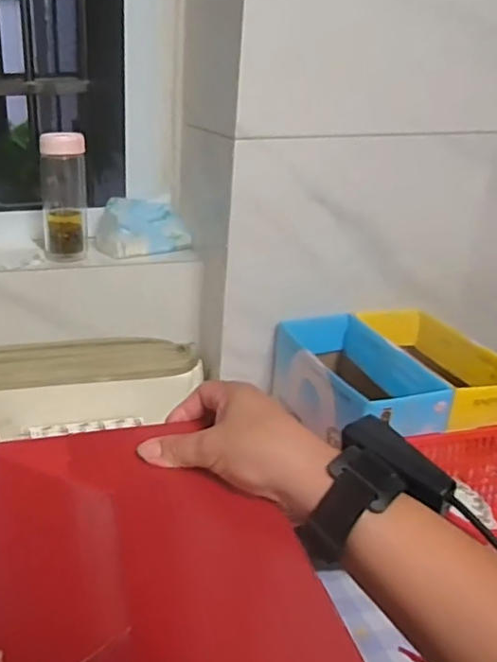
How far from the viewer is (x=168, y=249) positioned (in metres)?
0.894

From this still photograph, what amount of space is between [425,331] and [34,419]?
578 millimetres

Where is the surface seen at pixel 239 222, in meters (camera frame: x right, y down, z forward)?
(-0.022, -0.147, 0.779)

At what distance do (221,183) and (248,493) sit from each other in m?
0.512

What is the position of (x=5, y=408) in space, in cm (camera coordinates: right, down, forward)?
(-34.0, 10.4, 75.5)

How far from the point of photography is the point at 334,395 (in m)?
0.730

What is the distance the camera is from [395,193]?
0.864 metres

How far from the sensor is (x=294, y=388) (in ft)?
2.714

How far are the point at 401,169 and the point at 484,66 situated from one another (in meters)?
0.152

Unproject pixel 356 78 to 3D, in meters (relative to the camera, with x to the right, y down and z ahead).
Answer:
(0.122, -0.318, 0.758)

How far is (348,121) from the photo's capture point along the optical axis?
0.780m

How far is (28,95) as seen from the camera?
1.095m

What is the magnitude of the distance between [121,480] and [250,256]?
1.565ft

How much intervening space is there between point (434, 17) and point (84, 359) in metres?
0.625

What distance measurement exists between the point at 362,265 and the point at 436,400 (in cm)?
25.7

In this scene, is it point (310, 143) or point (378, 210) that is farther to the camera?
point (378, 210)

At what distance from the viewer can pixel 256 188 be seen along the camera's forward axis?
30.12 inches

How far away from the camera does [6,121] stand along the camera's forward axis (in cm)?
108.7

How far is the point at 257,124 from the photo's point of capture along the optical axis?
0.726 meters
